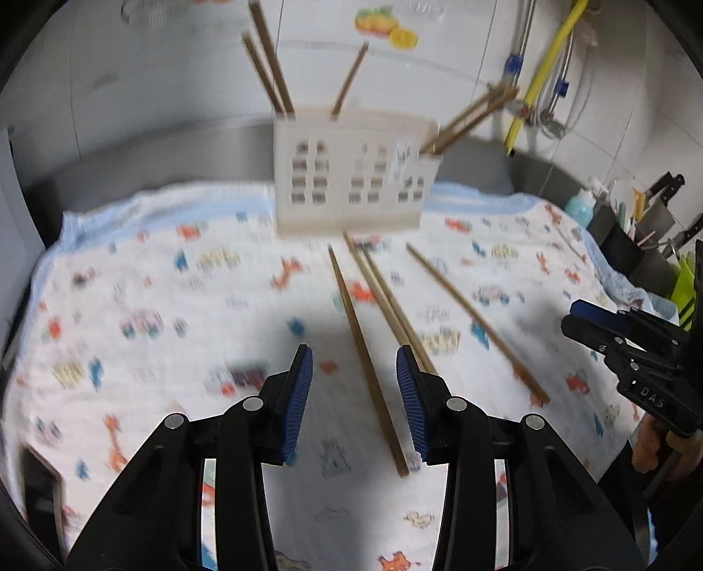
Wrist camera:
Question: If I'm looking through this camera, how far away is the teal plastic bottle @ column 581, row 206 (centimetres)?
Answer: 40.6

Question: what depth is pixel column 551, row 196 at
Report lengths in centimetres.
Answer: 52.1

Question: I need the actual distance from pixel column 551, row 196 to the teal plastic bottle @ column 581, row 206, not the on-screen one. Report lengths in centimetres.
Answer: 12.9

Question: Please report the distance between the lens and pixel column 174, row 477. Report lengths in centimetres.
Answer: 4.2

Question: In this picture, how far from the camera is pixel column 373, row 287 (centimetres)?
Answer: 27.3

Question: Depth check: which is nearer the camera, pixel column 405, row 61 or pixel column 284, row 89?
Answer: pixel column 284, row 89

